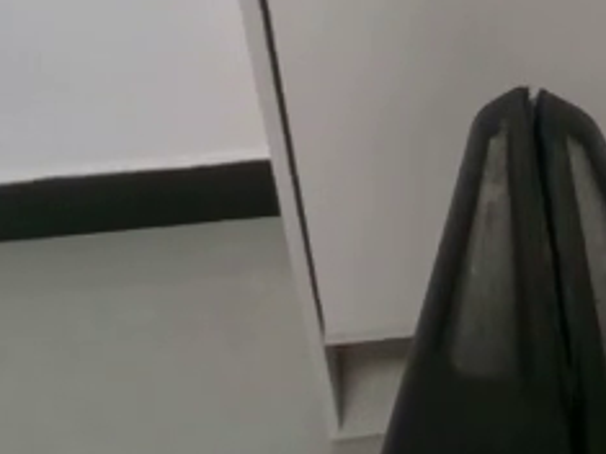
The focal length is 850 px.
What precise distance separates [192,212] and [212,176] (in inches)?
1.96

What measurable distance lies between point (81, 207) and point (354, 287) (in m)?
0.402

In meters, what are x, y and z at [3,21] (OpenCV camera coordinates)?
(-0.243, -0.172, 0.736)

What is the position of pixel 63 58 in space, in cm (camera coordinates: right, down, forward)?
(-20.3, -14.8, 76.2)

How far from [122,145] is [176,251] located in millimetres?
115

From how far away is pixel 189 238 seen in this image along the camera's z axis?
0.875 m

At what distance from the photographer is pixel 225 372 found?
781mm

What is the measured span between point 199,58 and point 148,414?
0.312 m

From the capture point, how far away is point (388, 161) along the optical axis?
19.10 inches

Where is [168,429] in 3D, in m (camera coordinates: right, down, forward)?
(-0.108, 0.170, 0.757)

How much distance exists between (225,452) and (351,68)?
0.412 meters

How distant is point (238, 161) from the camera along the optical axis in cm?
85.0

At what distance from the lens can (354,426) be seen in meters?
0.703

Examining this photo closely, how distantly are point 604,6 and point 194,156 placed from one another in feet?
1.651

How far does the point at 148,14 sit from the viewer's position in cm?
73.0

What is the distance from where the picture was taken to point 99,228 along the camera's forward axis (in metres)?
0.889

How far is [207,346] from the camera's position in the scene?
0.799 meters

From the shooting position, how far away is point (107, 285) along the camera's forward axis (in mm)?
851
